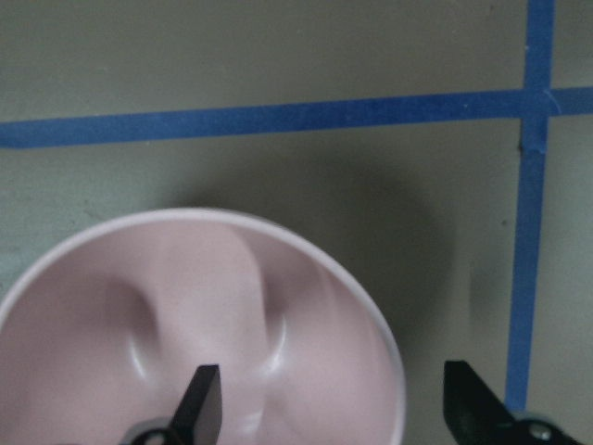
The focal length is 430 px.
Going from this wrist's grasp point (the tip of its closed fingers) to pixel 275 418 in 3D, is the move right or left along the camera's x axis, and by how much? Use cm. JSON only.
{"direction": "left", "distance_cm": 2.1}

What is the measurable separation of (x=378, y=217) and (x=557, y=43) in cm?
9.0

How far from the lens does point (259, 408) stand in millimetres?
180

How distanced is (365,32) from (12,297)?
14.6cm

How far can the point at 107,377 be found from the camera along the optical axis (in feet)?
0.529

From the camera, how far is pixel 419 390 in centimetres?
18.5

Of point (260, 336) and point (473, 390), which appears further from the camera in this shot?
point (260, 336)

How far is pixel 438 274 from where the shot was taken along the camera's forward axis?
0.174m

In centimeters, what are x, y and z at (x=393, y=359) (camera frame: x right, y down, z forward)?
(3.4, 4.8, 15.3)

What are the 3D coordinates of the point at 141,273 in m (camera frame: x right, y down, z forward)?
(-0.061, 0.019, 0.167)

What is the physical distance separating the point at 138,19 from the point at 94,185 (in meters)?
0.062

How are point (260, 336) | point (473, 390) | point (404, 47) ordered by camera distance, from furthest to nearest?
1. point (260, 336)
2. point (404, 47)
3. point (473, 390)

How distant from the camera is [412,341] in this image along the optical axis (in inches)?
7.08

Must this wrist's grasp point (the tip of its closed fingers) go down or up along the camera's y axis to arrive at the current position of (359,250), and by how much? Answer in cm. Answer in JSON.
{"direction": "up", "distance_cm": 4.7}

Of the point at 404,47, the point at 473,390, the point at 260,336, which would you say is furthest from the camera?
the point at 260,336

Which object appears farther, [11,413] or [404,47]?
[404,47]

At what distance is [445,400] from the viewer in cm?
14.9

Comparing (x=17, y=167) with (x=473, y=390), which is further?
(x=17, y=167)

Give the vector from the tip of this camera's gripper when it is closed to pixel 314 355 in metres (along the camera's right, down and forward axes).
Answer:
(-0.006, -0.006, 0.009)

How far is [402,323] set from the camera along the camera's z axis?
0.178 meters

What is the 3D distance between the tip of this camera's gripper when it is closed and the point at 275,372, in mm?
28

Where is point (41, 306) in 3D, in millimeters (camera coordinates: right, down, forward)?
(-84, 27, 140)

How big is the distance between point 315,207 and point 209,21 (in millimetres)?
76

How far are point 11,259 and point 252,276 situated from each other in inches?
3.74

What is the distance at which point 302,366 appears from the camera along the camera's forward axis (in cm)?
17.3

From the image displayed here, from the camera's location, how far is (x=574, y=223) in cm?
17.0

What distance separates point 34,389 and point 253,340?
0.077 meters
